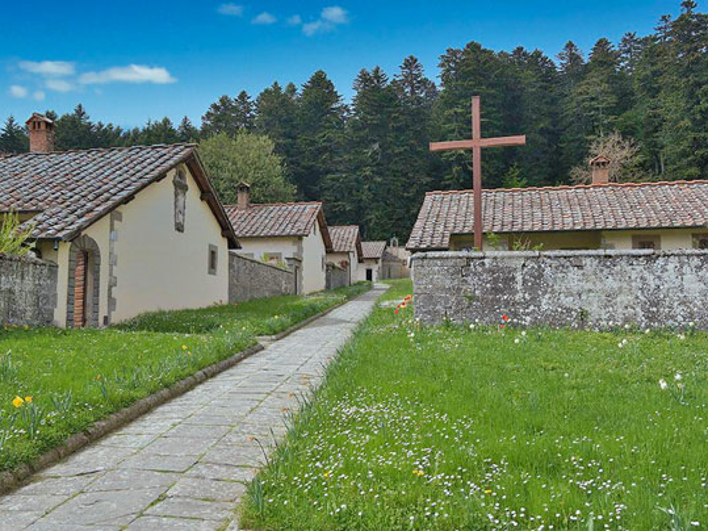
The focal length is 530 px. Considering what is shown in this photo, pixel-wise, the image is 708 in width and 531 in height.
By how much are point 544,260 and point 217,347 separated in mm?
6100

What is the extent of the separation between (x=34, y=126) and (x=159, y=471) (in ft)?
63.8

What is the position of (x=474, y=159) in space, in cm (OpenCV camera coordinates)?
(295, -258, 1294)

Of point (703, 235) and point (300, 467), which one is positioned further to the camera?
point (703, 235)

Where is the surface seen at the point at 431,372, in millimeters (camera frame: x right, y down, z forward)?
(933, 1291, 6374)

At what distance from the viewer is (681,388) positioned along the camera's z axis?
16.8ft

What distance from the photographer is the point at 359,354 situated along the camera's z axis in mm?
7904

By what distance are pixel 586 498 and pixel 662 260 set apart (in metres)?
7.76

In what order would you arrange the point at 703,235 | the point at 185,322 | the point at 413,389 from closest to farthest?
the point at 413,389 < the point at 185,322 < the point at 703,235

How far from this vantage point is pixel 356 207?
60.1 meters

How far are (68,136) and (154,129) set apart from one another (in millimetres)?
8759

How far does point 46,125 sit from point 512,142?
659 inches

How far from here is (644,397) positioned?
5.01 metres

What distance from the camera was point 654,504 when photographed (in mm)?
2853

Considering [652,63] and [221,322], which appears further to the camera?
[652,63]

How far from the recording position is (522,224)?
18513 millimetres

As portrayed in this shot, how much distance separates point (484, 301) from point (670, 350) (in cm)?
328

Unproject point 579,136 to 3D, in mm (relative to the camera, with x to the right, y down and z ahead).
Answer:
(23224, -13308, 54608)

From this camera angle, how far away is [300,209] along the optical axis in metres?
30.8

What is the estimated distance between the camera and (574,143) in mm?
54978

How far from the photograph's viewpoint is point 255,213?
3121 cm

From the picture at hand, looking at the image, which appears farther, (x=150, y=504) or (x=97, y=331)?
(x=97, y=331)

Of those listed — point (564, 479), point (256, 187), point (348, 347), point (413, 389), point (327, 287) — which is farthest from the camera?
point (256, 187)
